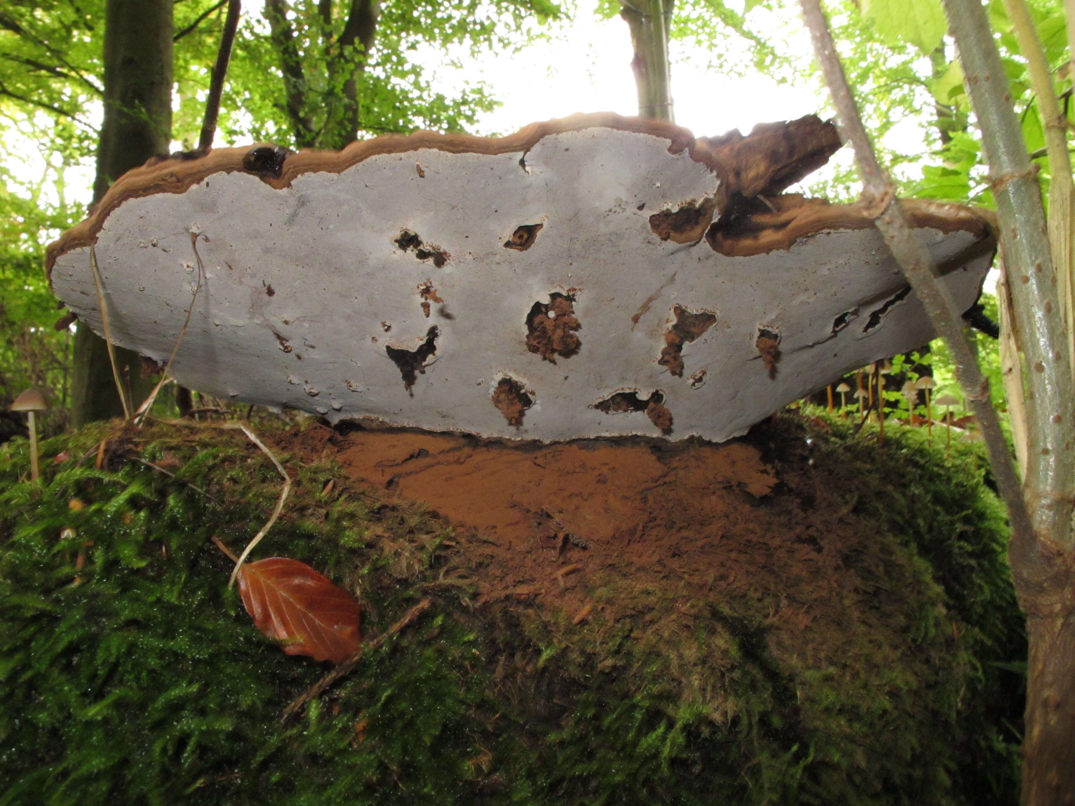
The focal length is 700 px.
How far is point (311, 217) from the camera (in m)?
0.257
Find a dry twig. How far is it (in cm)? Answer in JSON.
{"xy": [354, 660], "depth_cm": 24.4}
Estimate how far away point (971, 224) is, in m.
0.257
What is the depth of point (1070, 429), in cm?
25.0
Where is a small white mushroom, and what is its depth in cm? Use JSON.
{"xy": [31, 409], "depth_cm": 31.2}
